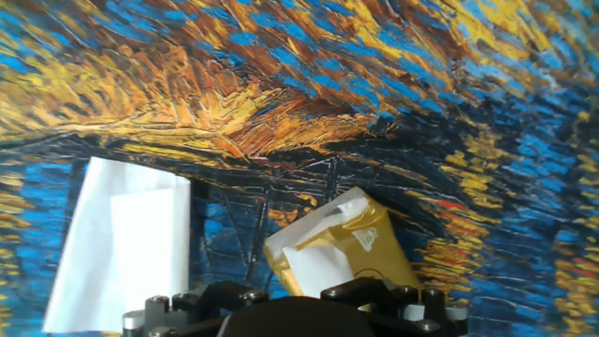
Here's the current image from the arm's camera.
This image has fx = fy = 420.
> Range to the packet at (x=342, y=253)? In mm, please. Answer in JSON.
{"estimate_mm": 286}
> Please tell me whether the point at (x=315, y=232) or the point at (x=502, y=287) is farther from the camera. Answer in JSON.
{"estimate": "point at (x=502, y=287)"}
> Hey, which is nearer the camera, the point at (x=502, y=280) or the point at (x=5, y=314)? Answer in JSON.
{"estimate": "point at (x=5, y=314)"}
